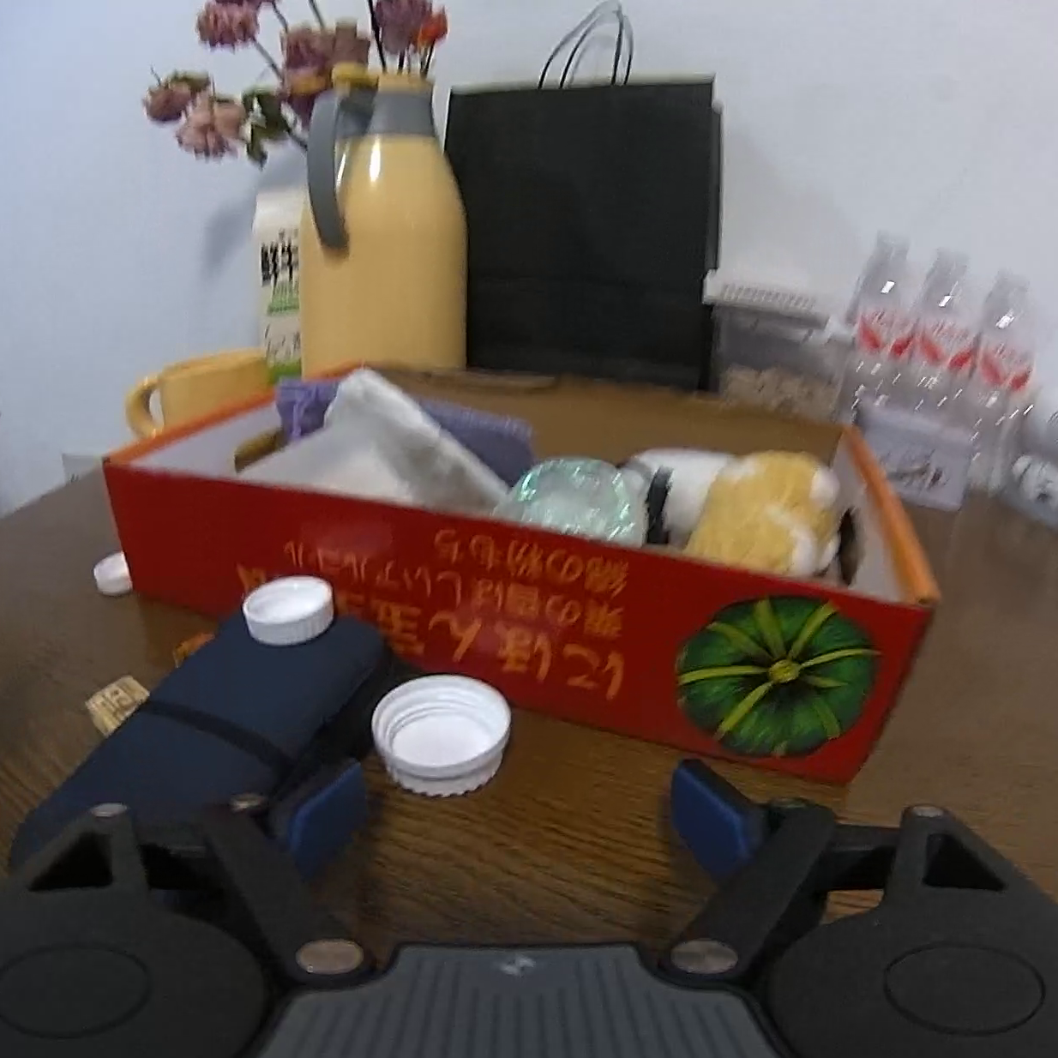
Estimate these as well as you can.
Q: For someone facing the camera, would it be right to tell them the larger white cap seen at (440, 733) is on their right compared to the yellow plush toy seen at (768, 516)?
A) yes
B) no
A: A) yes
Q: A robot computes the horizontal offset from the yellow plush toy seen at (768, 516) to the larger white cap seen at (440, 733) in image pixels, with x increasing rightward. Is that offset negative or positive?
A) negative
B) positive
A: A) negative
